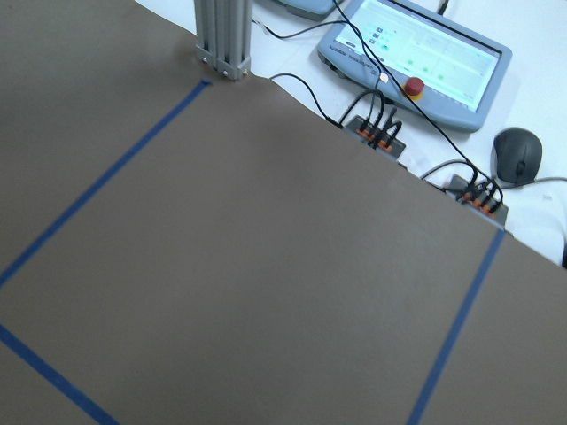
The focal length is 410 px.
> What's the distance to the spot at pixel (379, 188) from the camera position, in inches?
19.3
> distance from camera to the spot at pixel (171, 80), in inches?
20.6
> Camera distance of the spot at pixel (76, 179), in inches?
17.6
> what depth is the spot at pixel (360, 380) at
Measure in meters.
0.393
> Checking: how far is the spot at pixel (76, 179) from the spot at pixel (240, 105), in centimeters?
21.0
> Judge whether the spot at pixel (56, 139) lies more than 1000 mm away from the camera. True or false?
false
